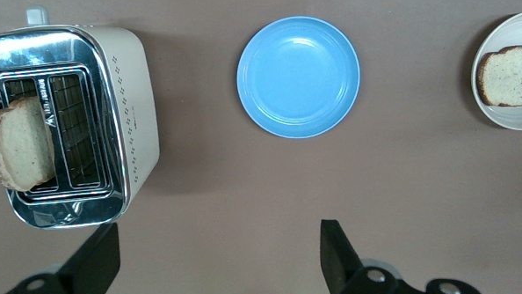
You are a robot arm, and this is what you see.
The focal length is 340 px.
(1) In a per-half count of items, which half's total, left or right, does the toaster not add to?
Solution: right
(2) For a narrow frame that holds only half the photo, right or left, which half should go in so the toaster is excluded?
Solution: right
